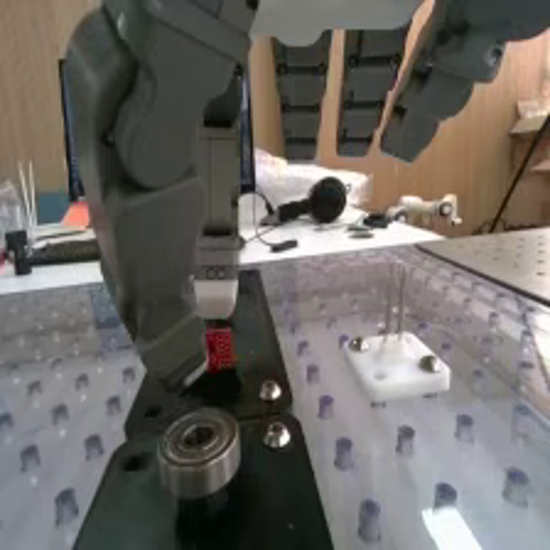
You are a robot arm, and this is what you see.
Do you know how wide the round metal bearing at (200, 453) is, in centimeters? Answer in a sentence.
Width-wise, the round metal bearing at (200, 453) comes in at 2.2 cm.
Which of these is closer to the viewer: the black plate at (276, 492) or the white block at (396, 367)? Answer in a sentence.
The nearer to the camera, of the black plate at (276, 492) and the white block at (396, 367), is the black plate.
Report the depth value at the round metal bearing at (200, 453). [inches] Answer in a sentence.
The range from the camera to the round metal bearing at (200, 453) is 3.6 in.
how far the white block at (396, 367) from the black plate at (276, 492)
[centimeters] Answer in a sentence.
distance from the white block at (396, 367) to the black plate at (276, 492) is roughly 8.0 cm
